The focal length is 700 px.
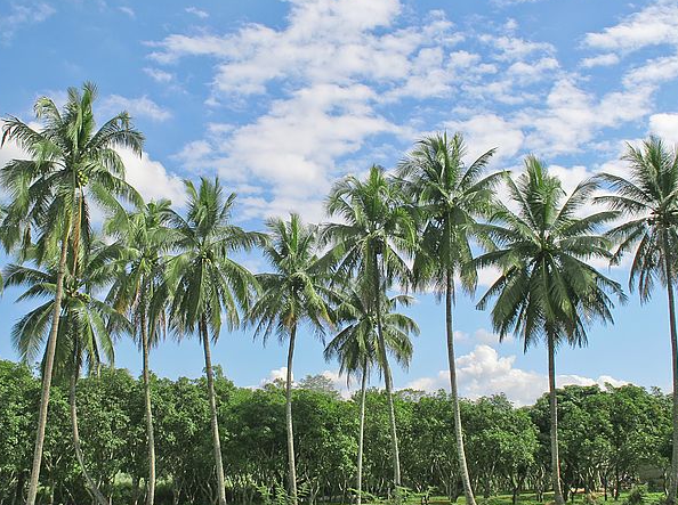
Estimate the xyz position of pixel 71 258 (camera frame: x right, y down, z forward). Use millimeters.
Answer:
(-10150, 220, 26256)

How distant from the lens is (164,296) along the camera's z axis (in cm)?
2848

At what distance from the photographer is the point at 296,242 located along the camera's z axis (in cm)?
3152

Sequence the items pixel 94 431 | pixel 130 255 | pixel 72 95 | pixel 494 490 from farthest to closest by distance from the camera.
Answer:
1. pixel 494 490
2. pixel 94 431
3. pixel 130 255
4. pixel 72 95

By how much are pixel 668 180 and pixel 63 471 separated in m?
29.2

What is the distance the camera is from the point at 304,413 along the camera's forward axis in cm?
3730

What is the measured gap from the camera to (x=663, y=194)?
26.3 m

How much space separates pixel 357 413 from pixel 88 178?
2226 centimetres

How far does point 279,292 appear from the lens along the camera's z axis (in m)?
30.9

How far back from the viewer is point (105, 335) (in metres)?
27.6

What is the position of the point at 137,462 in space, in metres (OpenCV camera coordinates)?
(-10.49, 10.93, 36.18)

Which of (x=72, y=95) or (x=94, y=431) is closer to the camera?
(x=72, y=95)

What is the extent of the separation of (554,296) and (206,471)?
24.0 metres

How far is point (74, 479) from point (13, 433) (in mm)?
7374

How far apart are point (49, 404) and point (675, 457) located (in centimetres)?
2591

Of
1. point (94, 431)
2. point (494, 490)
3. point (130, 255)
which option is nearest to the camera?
point (130, 255)

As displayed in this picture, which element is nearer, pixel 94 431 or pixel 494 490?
pixel 94 431

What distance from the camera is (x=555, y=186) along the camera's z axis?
1069 inches

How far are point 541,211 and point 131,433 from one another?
22.2 m

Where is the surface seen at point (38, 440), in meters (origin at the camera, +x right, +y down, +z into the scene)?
(-9.90, 6.20, 22.78)

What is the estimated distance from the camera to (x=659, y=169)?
87.0 ft

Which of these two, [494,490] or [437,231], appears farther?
[494,490]

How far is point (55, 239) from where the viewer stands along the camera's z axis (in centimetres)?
2346
